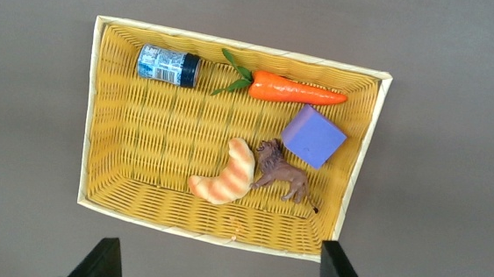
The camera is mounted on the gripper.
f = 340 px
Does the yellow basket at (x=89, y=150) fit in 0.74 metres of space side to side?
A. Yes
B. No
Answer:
A
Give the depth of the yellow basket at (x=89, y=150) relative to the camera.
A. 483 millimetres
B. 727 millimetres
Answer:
A
